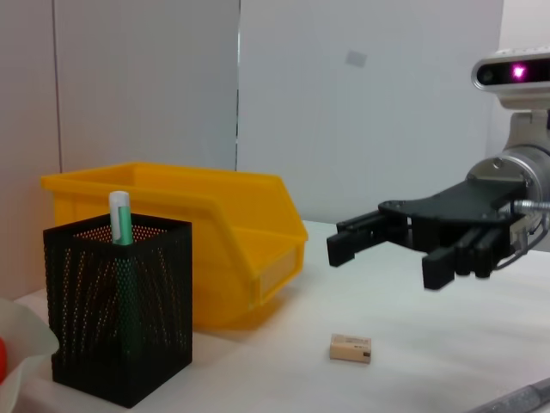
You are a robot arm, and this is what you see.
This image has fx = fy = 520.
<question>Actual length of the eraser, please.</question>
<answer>Approximately 3.2 centimetres.</answer>
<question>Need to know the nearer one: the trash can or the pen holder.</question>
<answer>The pen holder.</answer>
